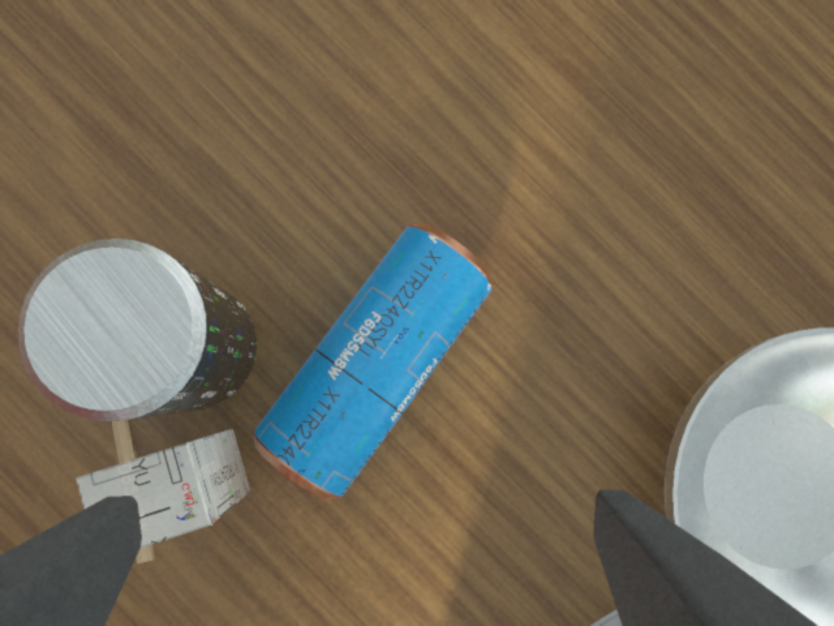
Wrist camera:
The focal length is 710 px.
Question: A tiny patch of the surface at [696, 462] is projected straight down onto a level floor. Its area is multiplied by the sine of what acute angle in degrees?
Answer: Approximately 57°

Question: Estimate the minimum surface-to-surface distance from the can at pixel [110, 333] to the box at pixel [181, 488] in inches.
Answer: Approximately 0.5 inches

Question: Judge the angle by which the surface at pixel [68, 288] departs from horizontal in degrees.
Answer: Approximately 0°

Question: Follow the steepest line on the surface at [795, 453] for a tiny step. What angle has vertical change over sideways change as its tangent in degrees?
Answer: Approximately 0°

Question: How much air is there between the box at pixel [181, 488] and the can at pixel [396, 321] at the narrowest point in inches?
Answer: Approximately 0.5 inches

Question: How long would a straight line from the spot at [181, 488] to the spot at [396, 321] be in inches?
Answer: Approximately 4.6 inches

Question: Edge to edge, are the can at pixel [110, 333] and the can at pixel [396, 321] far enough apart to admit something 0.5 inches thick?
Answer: Yes

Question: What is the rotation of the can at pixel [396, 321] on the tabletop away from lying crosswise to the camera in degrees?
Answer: Approximately 54°

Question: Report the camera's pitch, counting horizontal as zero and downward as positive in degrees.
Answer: Approximately 83°

